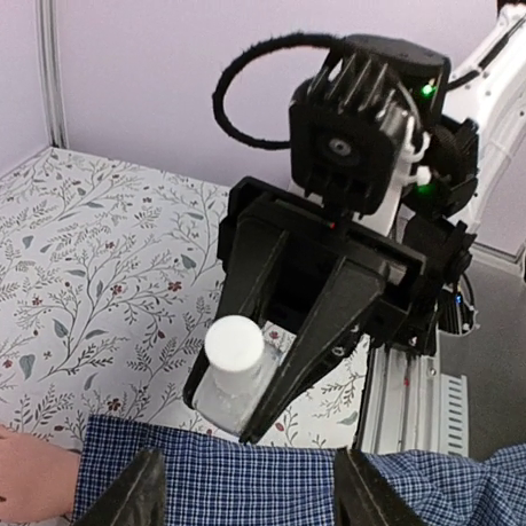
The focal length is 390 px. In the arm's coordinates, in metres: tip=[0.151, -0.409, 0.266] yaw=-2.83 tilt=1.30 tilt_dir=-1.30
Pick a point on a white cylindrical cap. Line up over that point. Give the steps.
White cylindrical cap: pixel (235, 340)
Spot straight below the gripper: below the image
Error right in the image ~ -0.005 m
Error up in the image ~ 0.029 m
Image right, in the arm's axes = (cos(yaw), sin(yaw)) = (cos(-2.83), sin(-2.83)) = (-0.952, -0.307)
Image up, in the arm's axes = (-sin(yaw), cos(yaw)) = (0.307, -0.952)
Move = error right * image right + error up * image up = -0.005 * (-0.952, -0.307) + 0.029 * (0.307, -0.952) = (0.014, -0.026) m
Target = tip + move = (0.151, -0.409) + (0.014, -0.026) = (0.165, -0.435) m
Distance to move = sqrt(0.014**2 + (-0.026)**2) = 0.030 m
Lined up before moving (within 0.02 m)? 0.030 >= 0.02, so no
